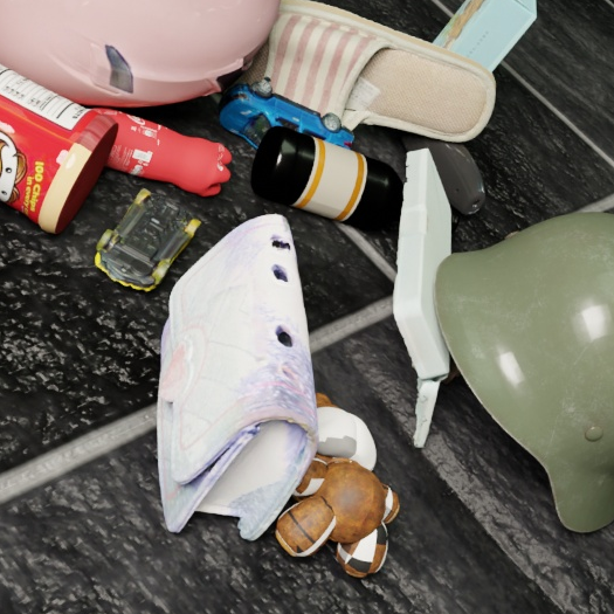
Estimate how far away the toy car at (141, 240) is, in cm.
73.7
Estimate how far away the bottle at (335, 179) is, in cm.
89.9
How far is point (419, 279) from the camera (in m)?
0.76
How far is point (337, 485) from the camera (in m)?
0.62
